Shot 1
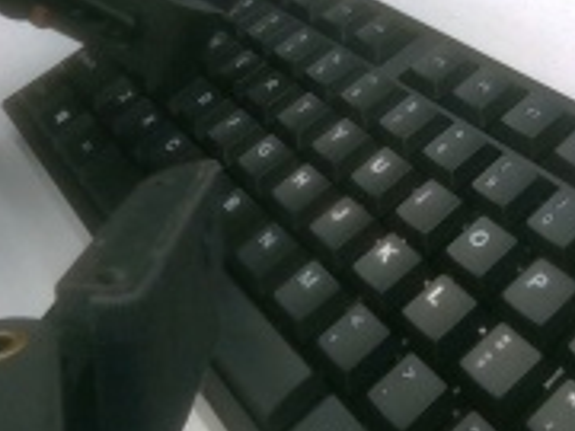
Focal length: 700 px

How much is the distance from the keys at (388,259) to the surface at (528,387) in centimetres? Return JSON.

{"estimate_cm": 4.6}

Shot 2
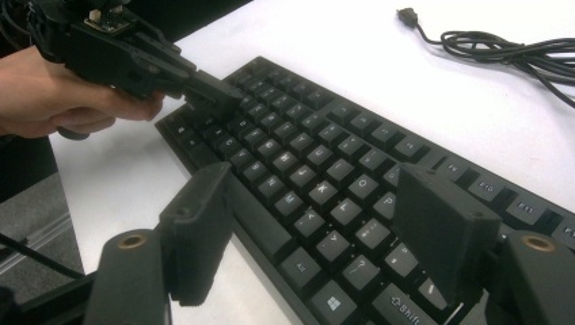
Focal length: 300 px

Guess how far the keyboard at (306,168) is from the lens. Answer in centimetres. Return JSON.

{"estimate_cm": 19.1}

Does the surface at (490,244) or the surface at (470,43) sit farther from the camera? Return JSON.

{"estimate": "surface at (470,43)"}

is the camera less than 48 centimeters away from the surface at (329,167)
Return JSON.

{"estimate": true}

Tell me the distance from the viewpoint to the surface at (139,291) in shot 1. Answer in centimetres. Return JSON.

{"estimate_cm": 7.1}

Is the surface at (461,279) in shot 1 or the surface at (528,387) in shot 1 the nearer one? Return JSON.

{"estimate": "surface at (528,387) in shot 1"}

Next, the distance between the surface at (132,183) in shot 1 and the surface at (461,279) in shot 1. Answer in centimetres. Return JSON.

{"estimate_cm": 11.2}

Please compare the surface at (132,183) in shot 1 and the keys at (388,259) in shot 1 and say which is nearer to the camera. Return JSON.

{"estimate": "keys at (388,259) in shot 1"}

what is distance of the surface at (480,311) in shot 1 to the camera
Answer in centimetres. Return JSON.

{"estimate_cm": 16.1}

